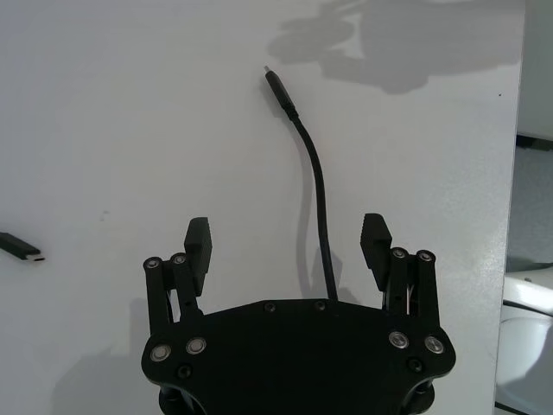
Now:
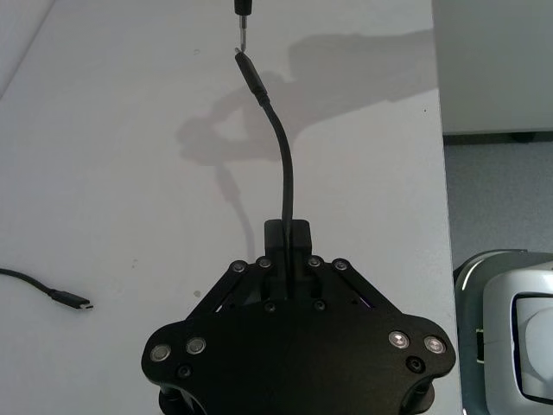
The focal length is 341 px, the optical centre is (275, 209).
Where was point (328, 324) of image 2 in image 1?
on the gripper
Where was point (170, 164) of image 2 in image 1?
[175, 89]
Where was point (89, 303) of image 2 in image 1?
[39, 255]
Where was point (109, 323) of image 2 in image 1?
[65, 284]
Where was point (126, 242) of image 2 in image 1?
[102, 181]
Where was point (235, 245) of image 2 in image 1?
[245, 212]
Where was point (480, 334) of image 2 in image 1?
hidden
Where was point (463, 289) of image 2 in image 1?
hidden
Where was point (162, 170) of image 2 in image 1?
[163, 95]
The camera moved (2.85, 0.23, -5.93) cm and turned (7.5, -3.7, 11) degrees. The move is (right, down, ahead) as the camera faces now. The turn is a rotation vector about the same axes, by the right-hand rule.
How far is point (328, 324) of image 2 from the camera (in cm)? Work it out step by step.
In image 1: it moves with the camera, so can't triangulate
Estimated depth ≈ 11.4 cm
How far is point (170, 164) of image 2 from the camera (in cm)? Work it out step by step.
In image 1: (175, 89)
Lens distortion: small
With the camera's turn undone = (175, 89) rotated by (-7.5, 3.7, -11) degrees = (185, 157)
Disparity in x = 185 - 170 = 15 px
Pixels from centre = 185 - 275 = -90 px
Depth = (focal length * move right - pixels from centre * move ahead) / disparity = (341 * 2.85 - (-90) * (-5.93)) / 15 = (971.85 - 533.7) / 15 = 438.15 / 15 = 29.2 cm
